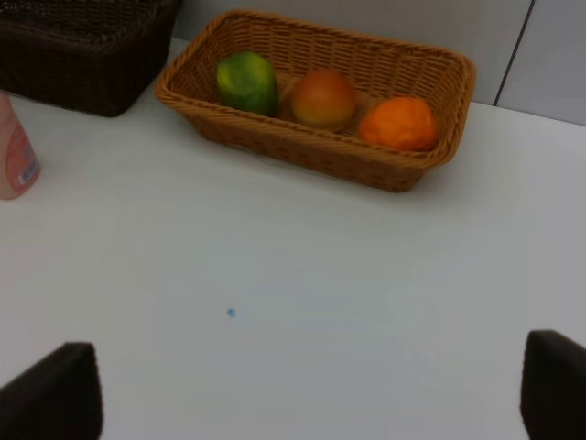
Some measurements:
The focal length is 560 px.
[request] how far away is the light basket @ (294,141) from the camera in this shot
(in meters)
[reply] Its depth is about 0.496 m.
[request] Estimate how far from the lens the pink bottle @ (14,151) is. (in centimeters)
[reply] It's about 47.8 cm away.
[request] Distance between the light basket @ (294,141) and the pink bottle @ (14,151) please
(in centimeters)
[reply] It comes to 23.8 cm.
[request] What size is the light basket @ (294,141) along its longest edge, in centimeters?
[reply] That's around 28.3 cm.
